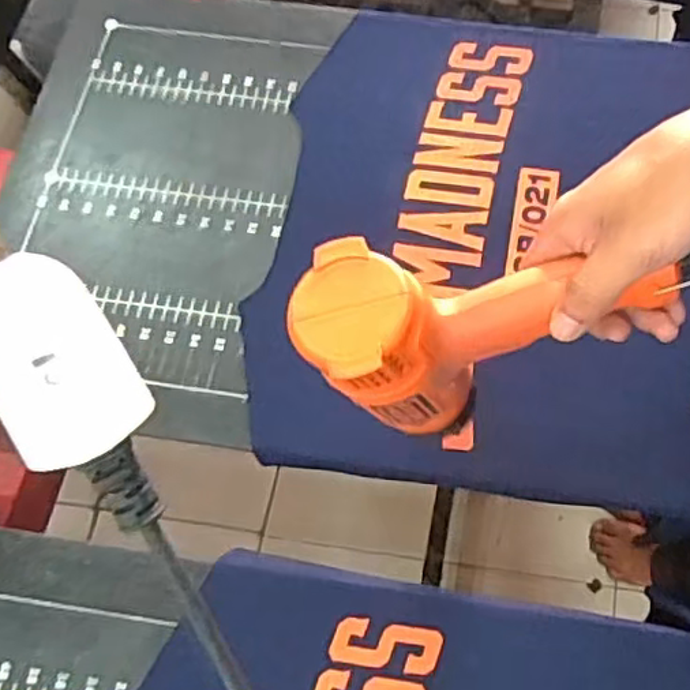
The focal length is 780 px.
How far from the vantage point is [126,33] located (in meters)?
0.76

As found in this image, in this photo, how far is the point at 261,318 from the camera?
63.7cm

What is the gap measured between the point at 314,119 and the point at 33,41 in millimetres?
1335

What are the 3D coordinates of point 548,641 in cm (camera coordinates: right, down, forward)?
(13.8, 19.5, 52.0)

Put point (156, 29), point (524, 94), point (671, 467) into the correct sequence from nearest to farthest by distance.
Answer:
1. point (671, 467)
2. point (524, 94)
3. point (156, 29)

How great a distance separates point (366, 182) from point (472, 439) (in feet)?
0.77

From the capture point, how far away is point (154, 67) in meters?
0.74

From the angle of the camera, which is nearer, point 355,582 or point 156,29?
point 355,582

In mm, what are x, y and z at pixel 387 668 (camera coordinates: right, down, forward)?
(33, 212, 543)

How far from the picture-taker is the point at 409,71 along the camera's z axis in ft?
2.25

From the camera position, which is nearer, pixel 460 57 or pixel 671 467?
pixel 671 467

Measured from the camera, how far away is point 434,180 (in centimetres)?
65.0

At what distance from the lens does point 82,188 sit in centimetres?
71.3

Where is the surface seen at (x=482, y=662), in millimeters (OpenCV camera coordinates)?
(94, 207, 528)

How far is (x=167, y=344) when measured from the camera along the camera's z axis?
0.65m

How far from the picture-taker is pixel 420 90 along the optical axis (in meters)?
0.68

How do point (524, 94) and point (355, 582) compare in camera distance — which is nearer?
point (355, 582)

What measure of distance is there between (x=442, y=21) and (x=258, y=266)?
277 mm

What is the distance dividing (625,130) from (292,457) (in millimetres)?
381

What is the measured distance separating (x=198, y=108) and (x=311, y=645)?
450 mm

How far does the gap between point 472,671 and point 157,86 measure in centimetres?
55.2

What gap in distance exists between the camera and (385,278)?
36.7 centimetres

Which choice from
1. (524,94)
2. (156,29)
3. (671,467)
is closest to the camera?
(671,467)
